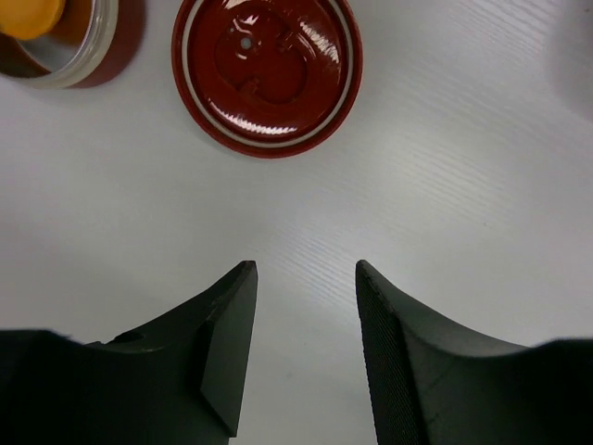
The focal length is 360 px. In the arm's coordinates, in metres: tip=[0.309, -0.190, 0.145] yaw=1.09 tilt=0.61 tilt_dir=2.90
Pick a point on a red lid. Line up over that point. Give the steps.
Red lid: pixel (269, 69)
Where the gripper would land: (335, 200)
Error right in the picture ≈ -0.041 m
Error up in the picture ≈ 0.091 m
Picture right, in the arm's axes = (cos(yaw), sin(yaw)) = (cos(1.09), sin(1.09)) = (0.462, 0.887)
Picture up, in the arm's axes = (-sin(yaw), cos(yaw)) = (-0.887, 0.462)
Move = error right × picture right + error up × picture up = -0.041 × (0.462, 0.887) + 0.091 × (-0.887, 0.462) = (-0.100, 0.006) m
Target = tip + move = (0.309, -0.190) + (-0.100, 0.006) = (0.209, -0.184) m
Length of the move = √((-0.100)² + 0.006²) = 0.100 m
Lined up before the move (within 0.02 m)? 0.100 ≥ 0.02, so no
